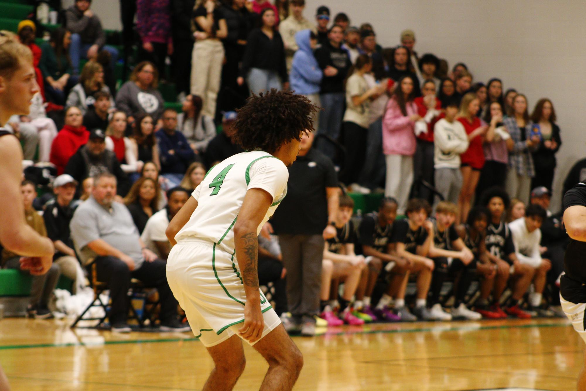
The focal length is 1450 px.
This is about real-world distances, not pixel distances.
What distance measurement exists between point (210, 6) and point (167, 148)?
3.24m

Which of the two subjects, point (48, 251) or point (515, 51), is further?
point (515, 51)

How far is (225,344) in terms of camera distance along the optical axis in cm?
568

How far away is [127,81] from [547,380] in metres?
12.7

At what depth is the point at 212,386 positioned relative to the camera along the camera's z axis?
5741mm

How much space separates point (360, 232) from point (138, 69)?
4017mm

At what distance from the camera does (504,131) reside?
72.8 feet

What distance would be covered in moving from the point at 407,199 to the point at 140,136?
492 cm

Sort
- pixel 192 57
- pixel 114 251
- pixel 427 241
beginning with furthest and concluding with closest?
pixel 192 57, pixel 427 241, pixel 114 251

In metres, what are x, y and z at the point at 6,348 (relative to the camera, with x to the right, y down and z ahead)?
(-2.26, 1.21, 11.43)

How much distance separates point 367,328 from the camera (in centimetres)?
1560

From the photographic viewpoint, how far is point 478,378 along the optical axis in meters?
9.85

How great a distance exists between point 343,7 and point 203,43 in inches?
301

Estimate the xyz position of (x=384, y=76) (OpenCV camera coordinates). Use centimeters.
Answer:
(146, -190, 2299)

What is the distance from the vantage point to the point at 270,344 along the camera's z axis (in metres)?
5.47

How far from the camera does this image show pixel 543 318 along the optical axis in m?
19.1

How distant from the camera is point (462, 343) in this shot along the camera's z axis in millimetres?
13603

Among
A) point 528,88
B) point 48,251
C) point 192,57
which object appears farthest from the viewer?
point 528,88

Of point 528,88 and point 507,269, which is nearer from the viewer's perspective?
point 507,269

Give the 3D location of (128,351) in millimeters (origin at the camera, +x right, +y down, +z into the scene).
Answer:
(-1310, 1236, 11497)

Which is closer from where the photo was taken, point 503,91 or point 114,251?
point 114,251

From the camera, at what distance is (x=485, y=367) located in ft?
35.4

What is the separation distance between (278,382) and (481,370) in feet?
17.9
